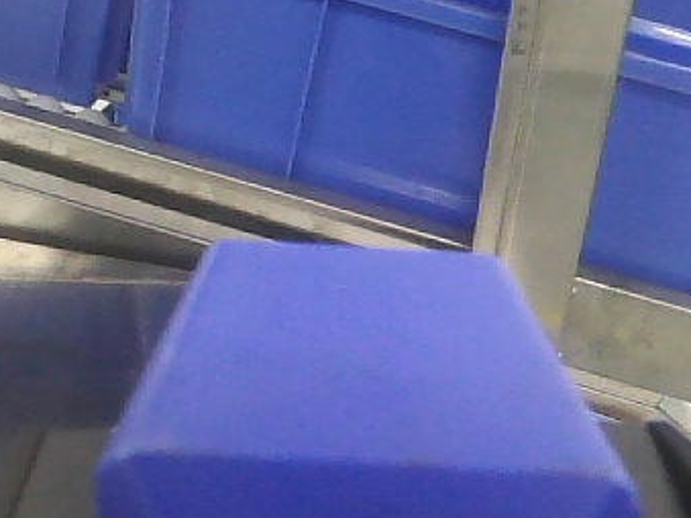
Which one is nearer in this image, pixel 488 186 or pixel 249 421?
pixel 249 421

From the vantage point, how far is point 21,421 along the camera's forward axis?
50.3 centimetres

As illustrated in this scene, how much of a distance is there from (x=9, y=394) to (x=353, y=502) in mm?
484

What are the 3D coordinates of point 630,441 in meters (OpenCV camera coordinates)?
(0.030, 0.019, 0.106)

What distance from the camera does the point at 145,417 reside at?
0.078 meters

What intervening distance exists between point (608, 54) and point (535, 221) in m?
0.108

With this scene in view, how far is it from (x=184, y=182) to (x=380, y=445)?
2.024 ft

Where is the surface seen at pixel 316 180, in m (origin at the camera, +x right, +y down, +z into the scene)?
(-0.020, -0.054, 0.693)

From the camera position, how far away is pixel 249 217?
2.248 feet

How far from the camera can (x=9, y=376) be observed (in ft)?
1.756

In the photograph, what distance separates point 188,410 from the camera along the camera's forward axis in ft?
0.259

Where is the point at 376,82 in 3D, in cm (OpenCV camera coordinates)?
(2.0, -11.5, 65.3)

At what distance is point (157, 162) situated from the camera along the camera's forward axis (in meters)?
0.675

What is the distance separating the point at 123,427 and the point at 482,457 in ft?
0.088

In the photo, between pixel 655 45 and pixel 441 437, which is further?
pixel 655 45

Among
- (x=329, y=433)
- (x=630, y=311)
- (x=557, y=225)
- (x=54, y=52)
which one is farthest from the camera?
(x=54, y=52)

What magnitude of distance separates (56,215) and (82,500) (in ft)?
1.988

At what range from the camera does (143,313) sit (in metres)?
0.603

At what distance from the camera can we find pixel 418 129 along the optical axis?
2.178 feet

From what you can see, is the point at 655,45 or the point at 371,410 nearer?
the point at 371,410

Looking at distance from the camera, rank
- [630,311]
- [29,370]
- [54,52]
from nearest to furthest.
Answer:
[29,370] < [630,311] < [54,52]

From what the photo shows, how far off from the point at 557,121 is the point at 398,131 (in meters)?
0.132

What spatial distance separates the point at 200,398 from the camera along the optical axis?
81 millimetres
